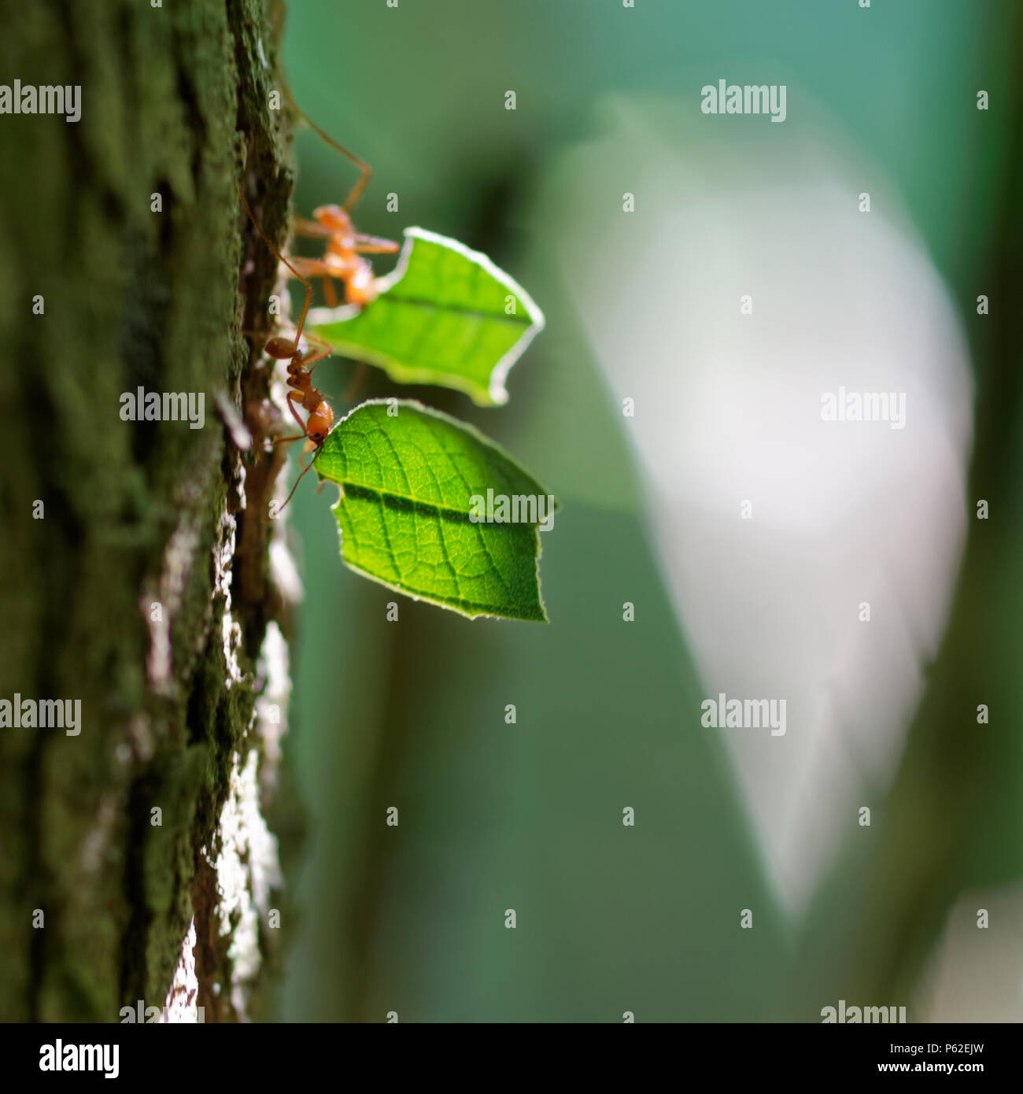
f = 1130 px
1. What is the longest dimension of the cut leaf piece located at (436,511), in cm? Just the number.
1.7
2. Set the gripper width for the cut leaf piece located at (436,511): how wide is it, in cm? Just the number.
1.1
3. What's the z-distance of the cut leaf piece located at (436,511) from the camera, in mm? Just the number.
69
